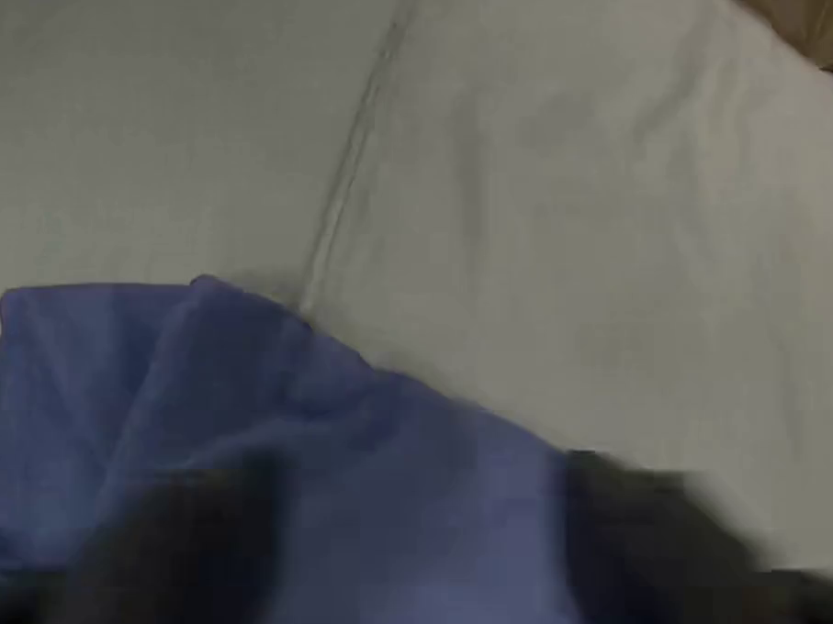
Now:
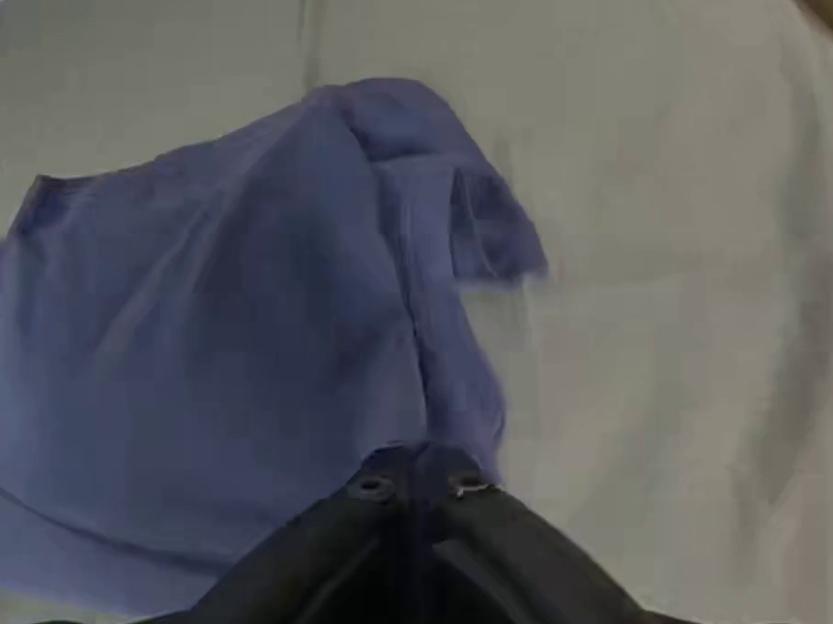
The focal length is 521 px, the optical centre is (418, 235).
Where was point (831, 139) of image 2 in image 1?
[718, 35]
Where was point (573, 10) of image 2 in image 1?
out of view
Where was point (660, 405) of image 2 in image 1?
[588, 85]
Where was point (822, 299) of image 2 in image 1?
[692, 77]
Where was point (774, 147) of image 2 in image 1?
[678, 29]
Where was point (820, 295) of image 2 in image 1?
[691, 76]
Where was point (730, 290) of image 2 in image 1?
[635, 61]
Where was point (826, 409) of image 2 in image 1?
[689, 111]
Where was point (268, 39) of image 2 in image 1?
out of view
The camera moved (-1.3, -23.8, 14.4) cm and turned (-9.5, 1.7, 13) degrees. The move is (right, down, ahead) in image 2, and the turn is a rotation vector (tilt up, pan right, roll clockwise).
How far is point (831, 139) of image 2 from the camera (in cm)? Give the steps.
Same point in image 1: (718, 35)
Lens distortion: too large to triangulate
Depth by eye: about 20.9 cm
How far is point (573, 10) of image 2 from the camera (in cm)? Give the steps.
Same point in image 1: out of view, so can't triangulate
Depth by eye: about 27.4 cm
